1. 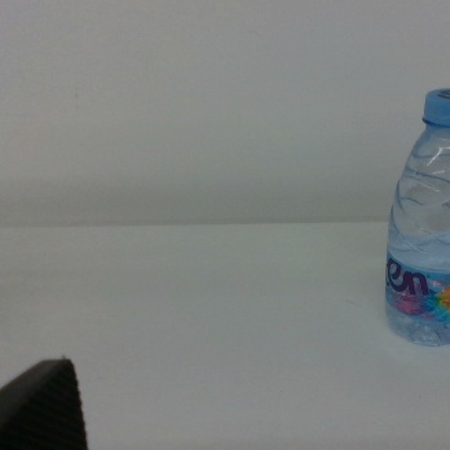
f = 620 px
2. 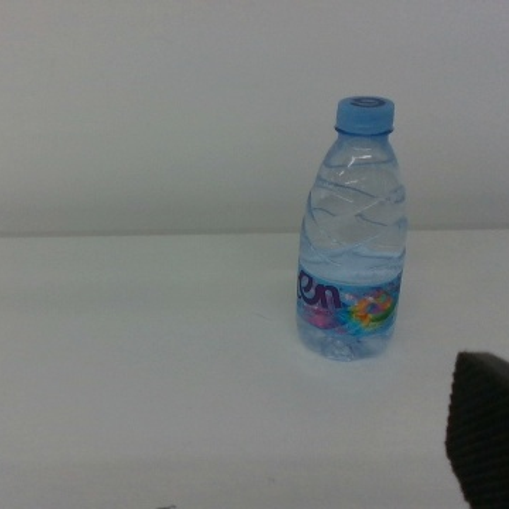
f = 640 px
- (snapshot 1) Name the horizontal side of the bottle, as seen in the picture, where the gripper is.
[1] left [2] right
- 1
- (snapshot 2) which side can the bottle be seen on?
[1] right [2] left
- 1
